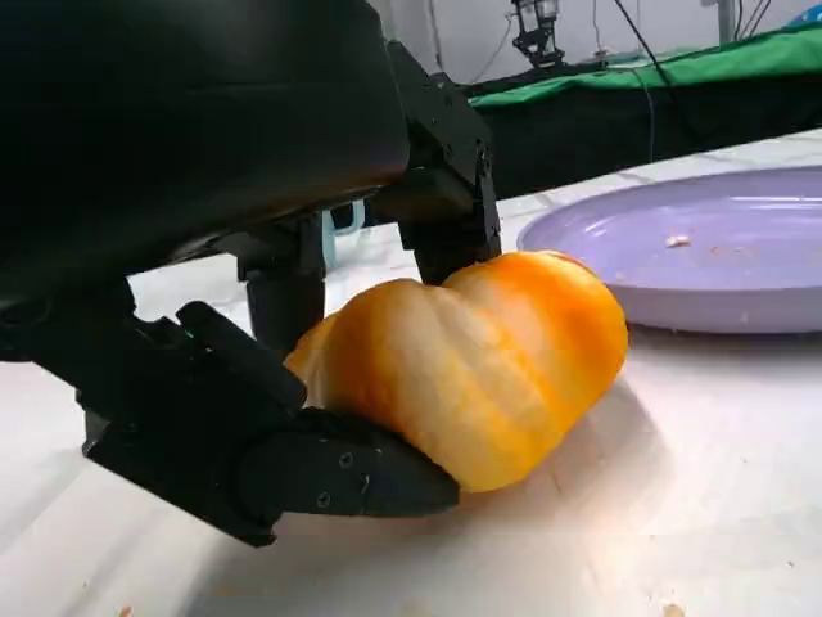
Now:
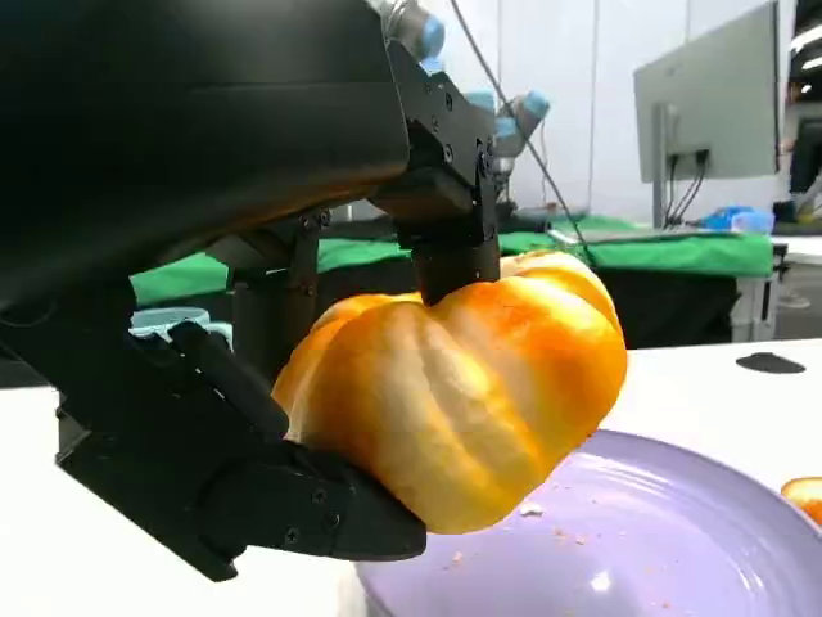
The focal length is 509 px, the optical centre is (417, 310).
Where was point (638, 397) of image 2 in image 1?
hidden
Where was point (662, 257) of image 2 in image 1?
[745, 62]
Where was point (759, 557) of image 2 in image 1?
out of view
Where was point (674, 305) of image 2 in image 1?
[760, 115]
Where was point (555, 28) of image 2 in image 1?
out of view
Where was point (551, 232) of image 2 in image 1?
[610, 66]
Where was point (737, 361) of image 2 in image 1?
out of view
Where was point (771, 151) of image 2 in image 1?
out of view
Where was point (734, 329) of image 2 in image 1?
out of view
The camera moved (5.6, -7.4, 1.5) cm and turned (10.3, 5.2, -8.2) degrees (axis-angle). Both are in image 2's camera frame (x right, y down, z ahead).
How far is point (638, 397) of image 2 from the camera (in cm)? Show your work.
Match in image 1: hidden, so can't triangulate
Estimated depth ≈ 43.2 cm
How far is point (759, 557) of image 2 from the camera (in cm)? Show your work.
Match in image 1: out of view, so can't triangulate
Estimated depth ≈ 21.4 cm
